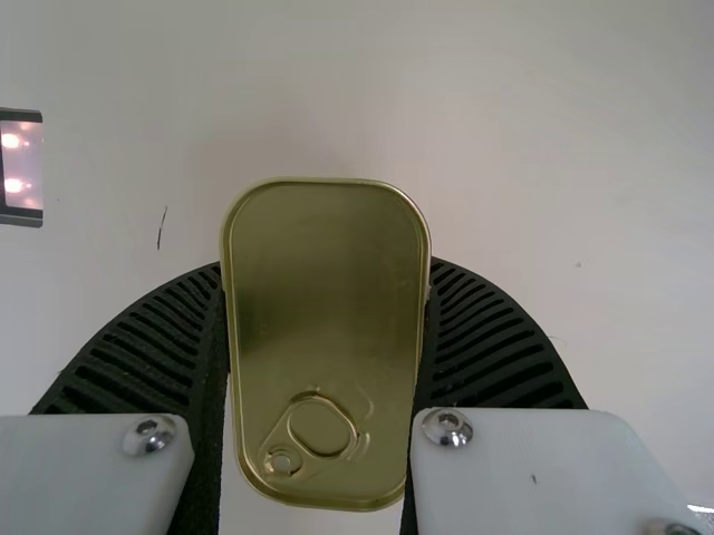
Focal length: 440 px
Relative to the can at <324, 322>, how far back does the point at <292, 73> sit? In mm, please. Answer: By about 84 millimeters.
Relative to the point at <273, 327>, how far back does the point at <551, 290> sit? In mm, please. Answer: By about 78 millimeters.
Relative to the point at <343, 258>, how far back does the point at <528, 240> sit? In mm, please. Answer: By about 82 millimeters.
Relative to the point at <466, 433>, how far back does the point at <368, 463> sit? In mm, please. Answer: By about 57 millimeters.
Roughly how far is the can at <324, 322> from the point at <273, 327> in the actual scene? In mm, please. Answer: 14 millimeters or so.
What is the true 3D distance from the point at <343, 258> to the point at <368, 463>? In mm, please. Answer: Estimated: 59 millimeters.
